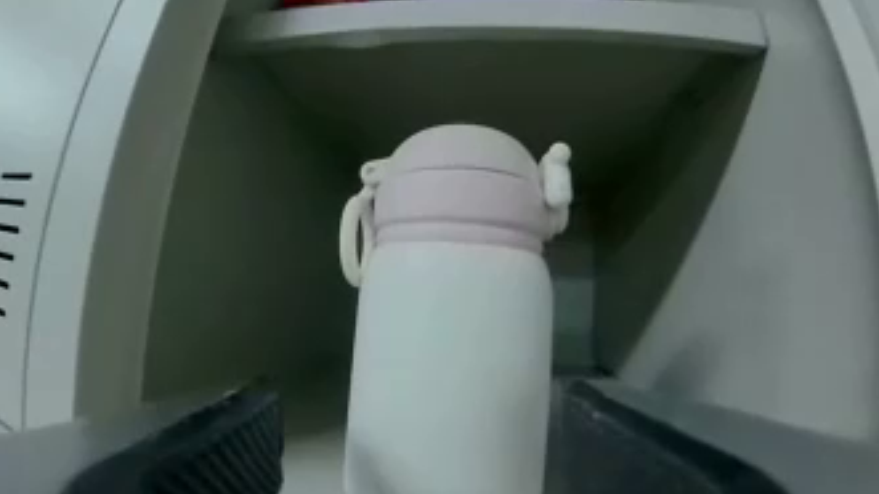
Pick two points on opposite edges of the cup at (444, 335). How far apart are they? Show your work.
Physical size ≈ 6.3 cm
Endpoints: (358, 327), (551, 345)
Size in pixels = sqrt((551 - 358)^2 + (345 - 327)^2) = 194 px
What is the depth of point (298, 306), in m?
0.302
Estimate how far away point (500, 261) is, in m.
0.120
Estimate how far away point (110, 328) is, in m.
0.114
